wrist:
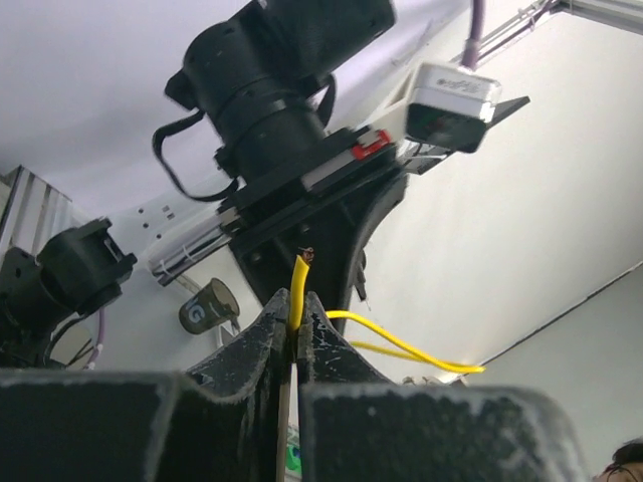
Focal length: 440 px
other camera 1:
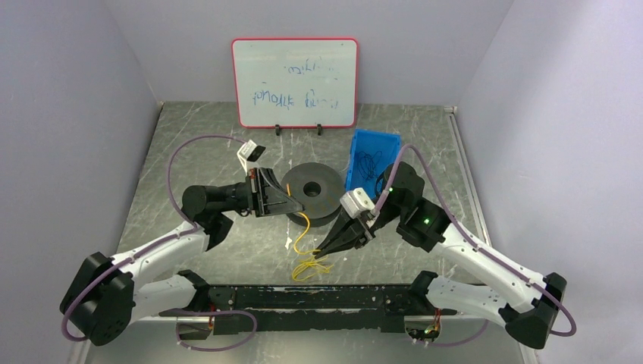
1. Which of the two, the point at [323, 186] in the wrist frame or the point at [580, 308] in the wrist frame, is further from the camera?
Depth comparison of the point at [323, 186] in the wrist frame and the point at [580, 308] in the wrist frame: the farther is the point at [580, 308] in the wrist frame.
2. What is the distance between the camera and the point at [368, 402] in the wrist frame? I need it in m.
The camera sees the point at [368, 402] in the wrist frame at a depth of 0.033 m.
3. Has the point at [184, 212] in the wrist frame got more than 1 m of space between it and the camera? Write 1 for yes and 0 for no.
0
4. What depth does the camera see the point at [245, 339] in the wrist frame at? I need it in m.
From where the picture was taken, the point at [245, 339] in the wrist frame is about 0.096 m away.
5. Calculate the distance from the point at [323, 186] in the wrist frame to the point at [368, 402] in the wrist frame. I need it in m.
The vector from the point at [323, 186] in the wrist frame to the point at [368, 402] in the wrist frame has a length of 0.186 m.
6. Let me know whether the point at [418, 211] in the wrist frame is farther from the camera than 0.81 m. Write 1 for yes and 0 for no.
1
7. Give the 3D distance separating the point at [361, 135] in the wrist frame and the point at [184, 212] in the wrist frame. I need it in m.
From the point at [361, 135] in the wrist frame to the point at [184, 212] in the wrist frame it is 0.327 m.
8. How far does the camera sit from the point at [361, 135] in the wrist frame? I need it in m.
The z-distance from the camera to the point at [361, 135] in the wrist frame is 0.217 m.
